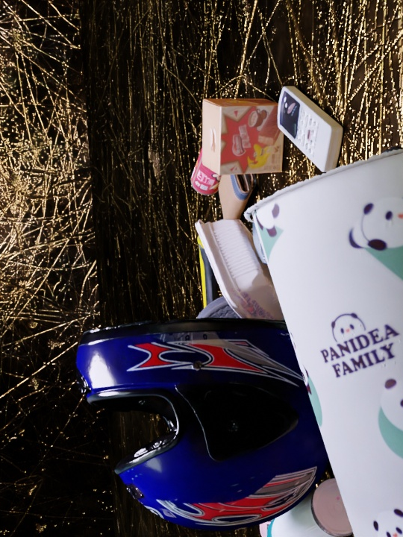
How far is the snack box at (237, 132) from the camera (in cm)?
94.6
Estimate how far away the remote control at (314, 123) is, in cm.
83.8
